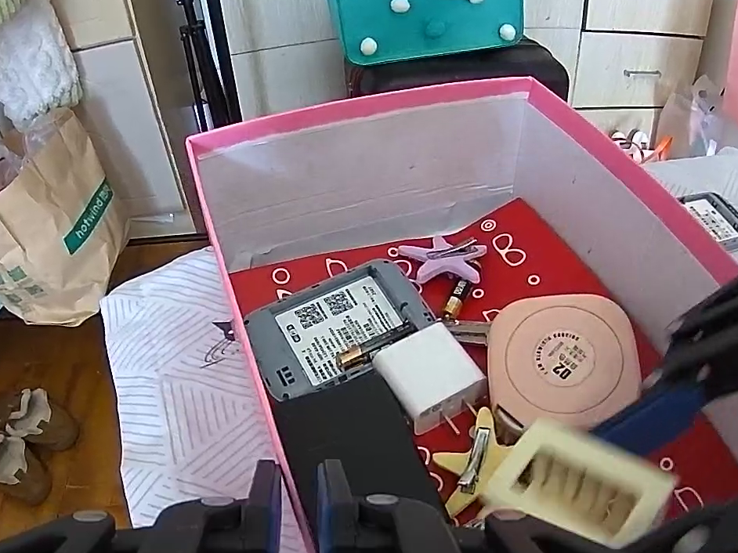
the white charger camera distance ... 11 inches
